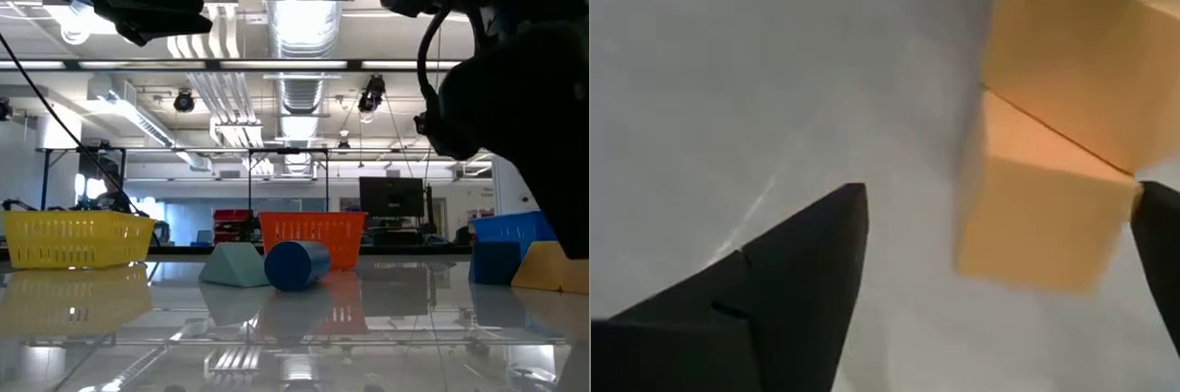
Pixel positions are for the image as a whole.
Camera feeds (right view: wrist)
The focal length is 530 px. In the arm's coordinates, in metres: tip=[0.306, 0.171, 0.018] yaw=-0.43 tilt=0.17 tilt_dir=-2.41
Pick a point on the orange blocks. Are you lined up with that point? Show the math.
Orange blocks: at (1097, 141)
Going straight down, the gripper lands at: (1014, 211)
Offset right in the picture ≈ 0.016 m
Offset up in the picture ≈ 0.013 m
Picture right, in the arm's axes = (cos(yaw), sin(yaw)) = (cos(-0.43), sin(-0.43)) = (0.909, -0.417)
Picture up, in the arm's axes = (-sin(yaw), cos(yaw)) = (0.417, 0.909)
Move = offset right × picture right + offset up × picture up = 0.016 × (0.909, -0.417) + 0.013 × (0.417, 0.909) = (0.020, 0.005) m
Goal = tip + move = (0.306, 0.171) + (0.020, 0.005) = (0.326, 0.176) m
Length of the move = √(0.020² + 0.005²) = 0.021 m
Lined up (within 0.02 m)? 0.021 ≥ 0.02, so no
